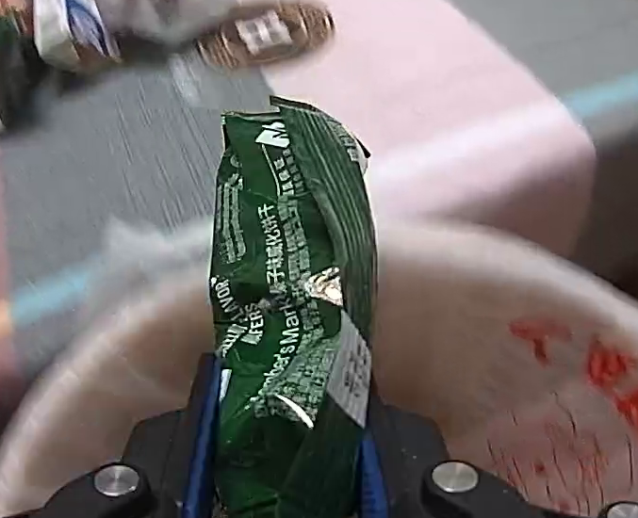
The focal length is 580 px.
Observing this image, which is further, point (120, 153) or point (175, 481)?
point (120, 153)

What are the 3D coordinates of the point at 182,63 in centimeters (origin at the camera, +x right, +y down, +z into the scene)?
(-7.9, -11.4, 31.9)

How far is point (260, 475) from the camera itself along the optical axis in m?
0.094

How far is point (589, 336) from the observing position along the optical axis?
209mm

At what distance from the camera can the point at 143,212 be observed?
10.18 inches

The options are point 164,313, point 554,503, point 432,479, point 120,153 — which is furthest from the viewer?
point 120,153

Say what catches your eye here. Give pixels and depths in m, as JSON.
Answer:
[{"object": "white plastic bag", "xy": [608, 366], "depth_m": 0.207}, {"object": "crumpled green snack wrapper", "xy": [297, 310], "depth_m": 0.118}]

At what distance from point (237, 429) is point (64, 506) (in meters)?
0.035

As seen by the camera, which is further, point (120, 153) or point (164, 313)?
point (120, 153)

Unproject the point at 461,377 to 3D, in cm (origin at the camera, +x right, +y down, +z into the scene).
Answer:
(6.7, 5.6, 26.5)

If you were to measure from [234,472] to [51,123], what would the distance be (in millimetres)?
272

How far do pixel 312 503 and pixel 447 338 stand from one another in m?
0.167

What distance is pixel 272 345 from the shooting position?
113mm

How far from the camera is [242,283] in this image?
0.127 meters

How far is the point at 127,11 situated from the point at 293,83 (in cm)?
10.8

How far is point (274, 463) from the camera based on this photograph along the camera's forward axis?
0.095 meters

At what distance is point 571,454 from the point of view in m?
0.234

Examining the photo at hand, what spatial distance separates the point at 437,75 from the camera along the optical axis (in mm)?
296
